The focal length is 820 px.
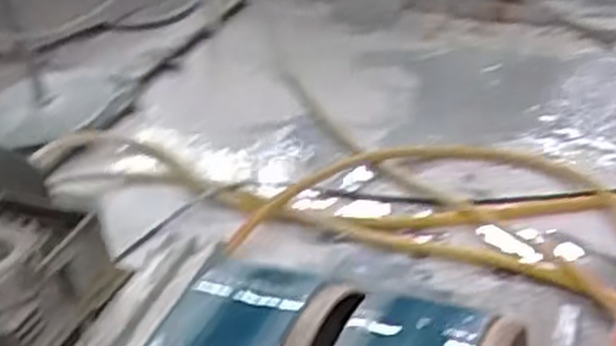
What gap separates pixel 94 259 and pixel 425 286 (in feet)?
3.957

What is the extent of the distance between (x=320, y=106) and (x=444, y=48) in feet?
1.810

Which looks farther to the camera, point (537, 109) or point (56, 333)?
point (537, 109)

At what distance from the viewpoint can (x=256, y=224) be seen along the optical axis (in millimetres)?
2002

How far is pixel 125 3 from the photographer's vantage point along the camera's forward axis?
276.6 centimetres

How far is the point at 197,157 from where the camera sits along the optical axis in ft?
7.687

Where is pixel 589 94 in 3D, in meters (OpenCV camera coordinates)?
(0.863, -0.241, 2.514)

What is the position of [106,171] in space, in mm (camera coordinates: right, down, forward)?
(-547, -2, 2237)

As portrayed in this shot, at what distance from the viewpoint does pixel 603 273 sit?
6.016 ft

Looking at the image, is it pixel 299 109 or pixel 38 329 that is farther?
pixel 299 109

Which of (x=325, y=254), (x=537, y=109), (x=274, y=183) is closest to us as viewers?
(x=325, y=254)

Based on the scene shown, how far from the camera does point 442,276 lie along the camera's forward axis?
1884 millimetres

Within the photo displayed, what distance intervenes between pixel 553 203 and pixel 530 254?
0.658ft

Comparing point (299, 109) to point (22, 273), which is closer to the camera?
point (22, 273)

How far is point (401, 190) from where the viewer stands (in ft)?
7.069

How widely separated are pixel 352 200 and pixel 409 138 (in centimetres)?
34.2

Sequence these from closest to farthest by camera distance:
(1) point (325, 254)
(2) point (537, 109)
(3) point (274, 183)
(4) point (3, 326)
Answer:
(4) point (3, 326), (1) point (325, 254), (3) point (274, 183), (2) point (537, 109)

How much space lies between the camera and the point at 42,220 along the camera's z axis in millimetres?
758

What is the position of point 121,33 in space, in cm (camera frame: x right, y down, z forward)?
(-64.5, -47.8, 286.6)

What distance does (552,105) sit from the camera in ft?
8.151

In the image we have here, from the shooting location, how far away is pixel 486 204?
6.758 ft

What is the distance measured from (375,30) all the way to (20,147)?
1.245 metres

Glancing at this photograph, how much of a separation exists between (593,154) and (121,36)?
161.3 cm
